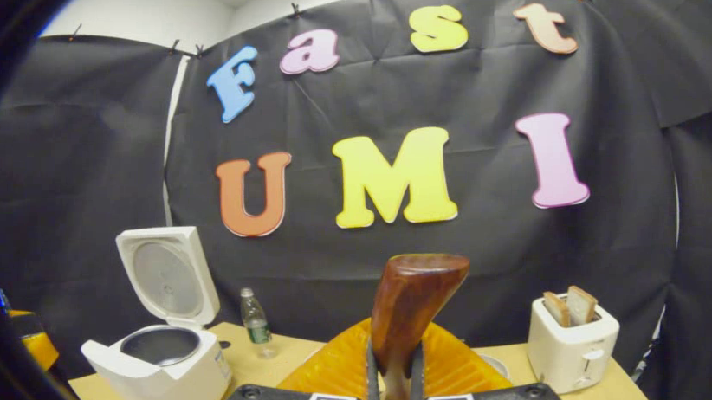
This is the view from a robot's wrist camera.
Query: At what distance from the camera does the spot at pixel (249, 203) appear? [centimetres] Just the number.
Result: 94.0
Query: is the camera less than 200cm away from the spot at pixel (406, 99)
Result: Yep
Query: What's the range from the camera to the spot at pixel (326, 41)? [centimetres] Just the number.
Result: 91.6
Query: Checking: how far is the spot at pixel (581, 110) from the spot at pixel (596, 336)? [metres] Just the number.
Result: 0.722
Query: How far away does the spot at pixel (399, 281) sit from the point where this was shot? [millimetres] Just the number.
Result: 81
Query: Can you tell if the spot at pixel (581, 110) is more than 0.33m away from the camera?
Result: Yep
